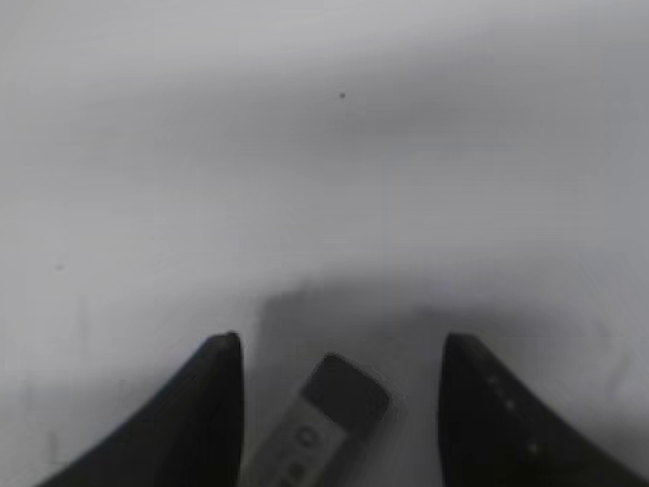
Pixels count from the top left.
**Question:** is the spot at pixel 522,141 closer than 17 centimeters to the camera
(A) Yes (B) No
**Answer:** (A)

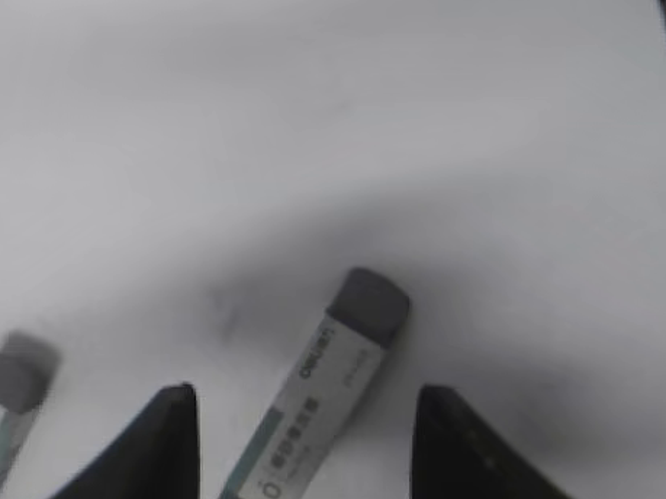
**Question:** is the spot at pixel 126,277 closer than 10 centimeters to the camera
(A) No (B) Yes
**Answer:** (A)

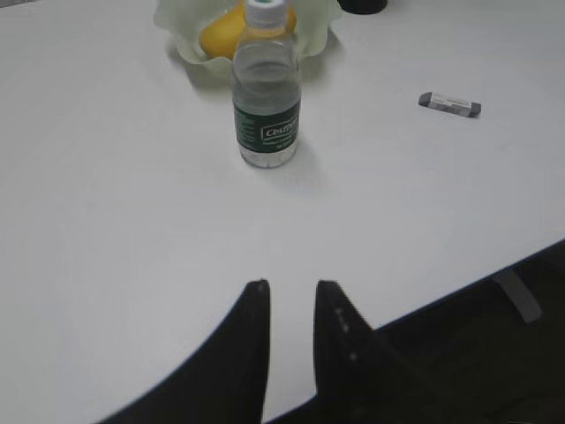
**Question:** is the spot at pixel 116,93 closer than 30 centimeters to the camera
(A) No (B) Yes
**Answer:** (A)

